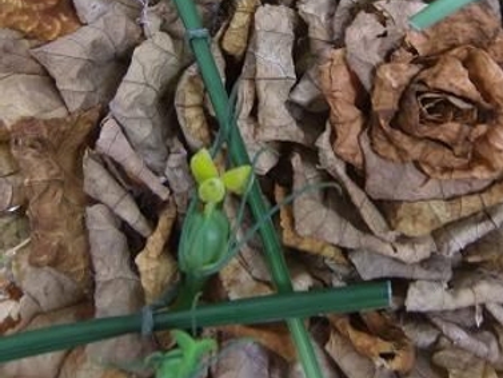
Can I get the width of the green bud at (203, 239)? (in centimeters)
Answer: 2.1 centimetres.
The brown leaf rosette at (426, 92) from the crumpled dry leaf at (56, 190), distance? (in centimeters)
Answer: 17.6 centimetres.
